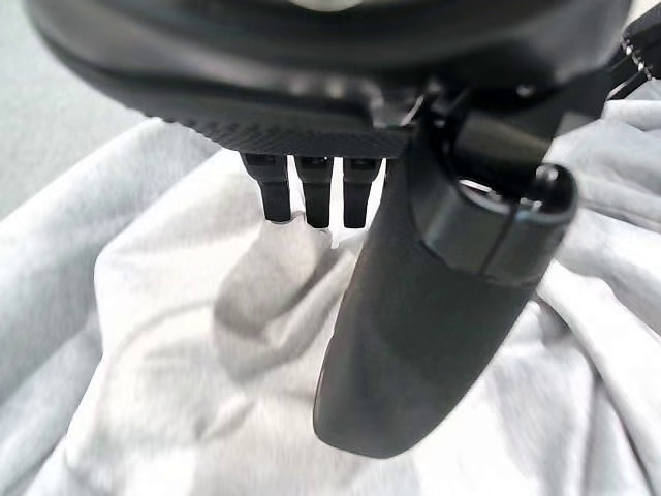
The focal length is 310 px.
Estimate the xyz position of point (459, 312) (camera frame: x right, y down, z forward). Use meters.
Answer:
(0.025, 0.011, 0.069)

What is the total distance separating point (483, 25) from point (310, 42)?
2.4cm

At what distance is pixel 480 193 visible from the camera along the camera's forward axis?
0.056m

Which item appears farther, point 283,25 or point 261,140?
point 261,140

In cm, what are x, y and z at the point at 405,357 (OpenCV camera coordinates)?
(1.5, 2.4, 7.9)

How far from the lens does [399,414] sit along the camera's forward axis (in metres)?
0.091

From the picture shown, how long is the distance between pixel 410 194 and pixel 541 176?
0.026m

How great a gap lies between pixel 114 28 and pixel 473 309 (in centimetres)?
7.8

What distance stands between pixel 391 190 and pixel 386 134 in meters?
0.011

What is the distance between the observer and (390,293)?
7.1cm

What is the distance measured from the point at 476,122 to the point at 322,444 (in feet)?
0.465

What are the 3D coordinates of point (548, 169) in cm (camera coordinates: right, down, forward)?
(4.0, -1.8, 6.2)

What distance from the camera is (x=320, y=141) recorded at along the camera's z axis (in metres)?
0.068

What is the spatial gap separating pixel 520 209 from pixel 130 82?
6.8 cm

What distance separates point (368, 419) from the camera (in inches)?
3.71

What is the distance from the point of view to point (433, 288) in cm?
6.7

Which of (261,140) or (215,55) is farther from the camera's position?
(261,140)

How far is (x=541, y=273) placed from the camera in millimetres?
63

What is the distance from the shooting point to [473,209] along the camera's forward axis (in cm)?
5.5

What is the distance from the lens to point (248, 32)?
44 mm
